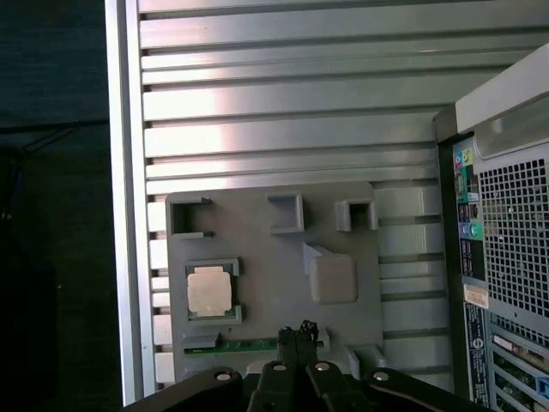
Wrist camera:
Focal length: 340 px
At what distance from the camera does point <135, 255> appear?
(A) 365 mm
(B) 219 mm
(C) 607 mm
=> A
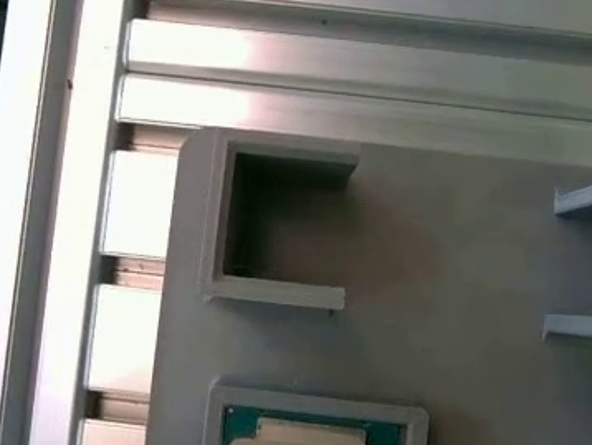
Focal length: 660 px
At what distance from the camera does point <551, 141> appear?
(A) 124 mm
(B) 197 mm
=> B
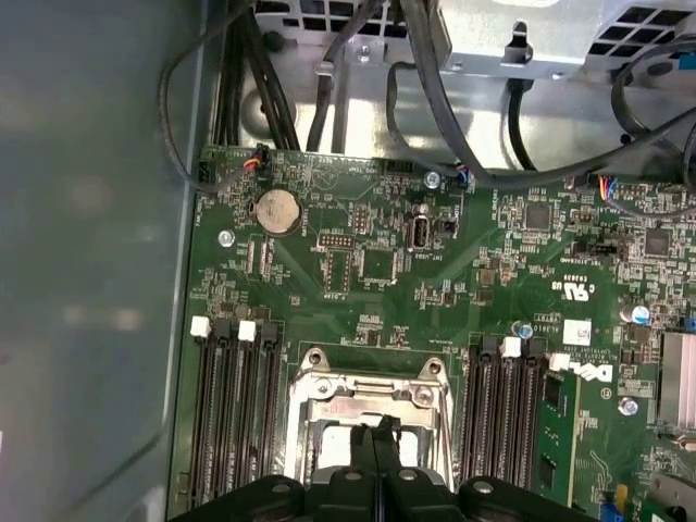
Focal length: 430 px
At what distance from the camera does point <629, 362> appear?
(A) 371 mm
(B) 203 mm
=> B
